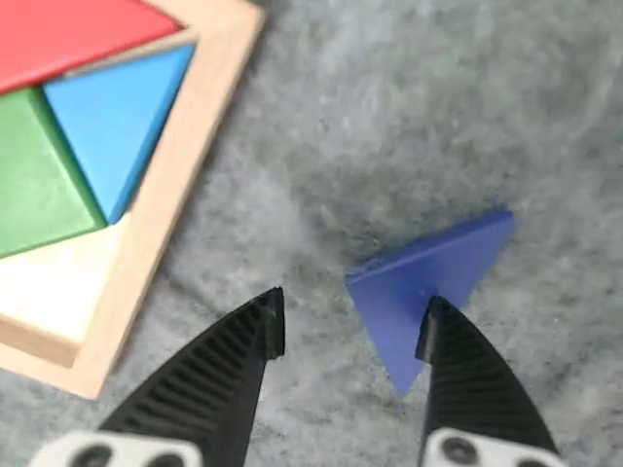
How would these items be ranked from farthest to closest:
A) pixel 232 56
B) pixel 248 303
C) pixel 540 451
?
pixel 248 303, pixel 232 56, pixel 540 451

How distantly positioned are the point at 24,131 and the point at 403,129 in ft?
0.288

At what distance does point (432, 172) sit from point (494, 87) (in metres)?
0.022

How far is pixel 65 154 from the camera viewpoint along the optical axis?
0.106 meters

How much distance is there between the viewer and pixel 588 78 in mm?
92

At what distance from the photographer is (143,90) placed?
0.320ft

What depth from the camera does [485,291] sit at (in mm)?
118

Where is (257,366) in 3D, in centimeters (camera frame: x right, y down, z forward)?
(-1.2, 3.3, 10.6)

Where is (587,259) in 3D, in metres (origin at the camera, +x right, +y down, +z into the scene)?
(0.070, 0.008, 0.111)

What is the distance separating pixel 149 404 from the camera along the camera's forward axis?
8.4cm

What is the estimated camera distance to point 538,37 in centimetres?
8.9

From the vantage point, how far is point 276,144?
10.4 cm

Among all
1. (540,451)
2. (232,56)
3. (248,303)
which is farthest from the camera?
(248,303)

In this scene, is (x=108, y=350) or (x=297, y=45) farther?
(x=108, y=350)

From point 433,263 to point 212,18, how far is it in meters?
0.077

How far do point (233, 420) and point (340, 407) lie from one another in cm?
6.2

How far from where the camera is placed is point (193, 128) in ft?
0.325

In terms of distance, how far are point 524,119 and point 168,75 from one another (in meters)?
0.078

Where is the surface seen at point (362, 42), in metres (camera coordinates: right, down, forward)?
(0.012, -0.039, 0.092)

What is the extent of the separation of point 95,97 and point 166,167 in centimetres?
2.1

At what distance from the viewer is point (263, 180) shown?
10.8cm

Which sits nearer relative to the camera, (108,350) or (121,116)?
(121,116)

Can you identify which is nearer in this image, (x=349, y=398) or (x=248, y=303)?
(x=248, y=303)
